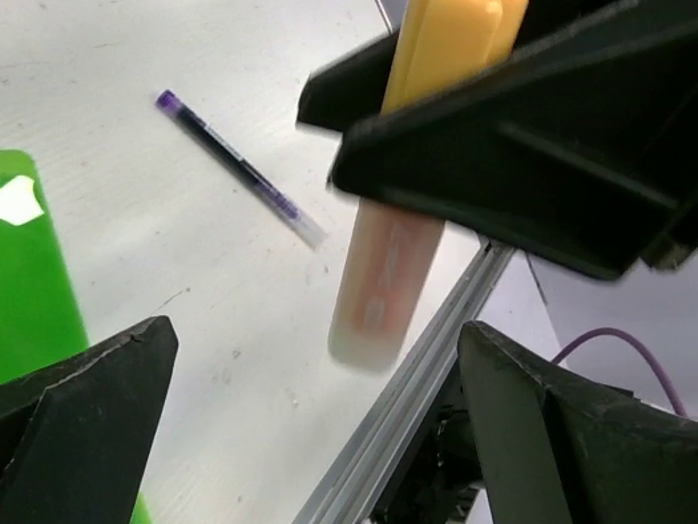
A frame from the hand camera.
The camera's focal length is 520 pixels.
Operator: Pick the farther one: point (548, 424) or point (564, 216). Tell me briefly.
Robot: It would be point (564, 216).
Operator: Please estimate how far point (443, 173) lies from point (122, 79). Tell me briefly.
Robot: It comes to 23.4 centimeters.
Operator: Is point (650, 144) or is point (53, 414) the farther one from the camera? Tell me briefly.
Robot: Probably point (650, 144).
Operator: I want the one farther from the camera, point (443, 173) or point (190, 178). Tell me briefly.
Robot: Point (190, 178) is more distant.
Operator: Compute the depth of point (122, 79) in camera coordinates. Tell me briefly.
Robot: Looks like 28.0 centimeters.
